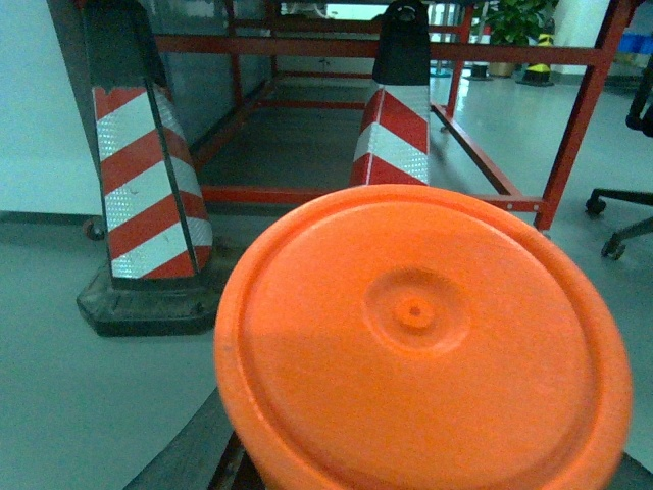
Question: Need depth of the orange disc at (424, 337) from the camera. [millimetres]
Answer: 66

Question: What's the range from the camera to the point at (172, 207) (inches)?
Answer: 33.6

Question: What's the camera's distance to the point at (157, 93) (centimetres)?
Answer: 78.5

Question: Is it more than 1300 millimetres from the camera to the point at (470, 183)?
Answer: Yes.

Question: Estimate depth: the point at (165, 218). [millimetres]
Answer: 861

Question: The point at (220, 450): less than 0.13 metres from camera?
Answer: Yes.

